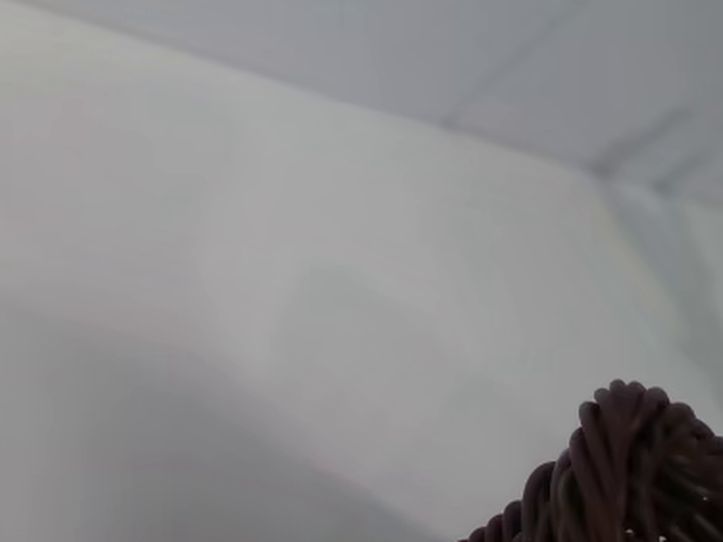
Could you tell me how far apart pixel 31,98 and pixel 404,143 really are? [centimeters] 22.3 cm.
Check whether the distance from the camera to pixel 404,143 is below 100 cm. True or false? True.
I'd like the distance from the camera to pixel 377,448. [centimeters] 44.4 cm.
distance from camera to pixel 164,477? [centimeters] 36.6 cm.
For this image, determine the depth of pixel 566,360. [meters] 0.580 m.
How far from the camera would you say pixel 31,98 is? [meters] 0.428 m.
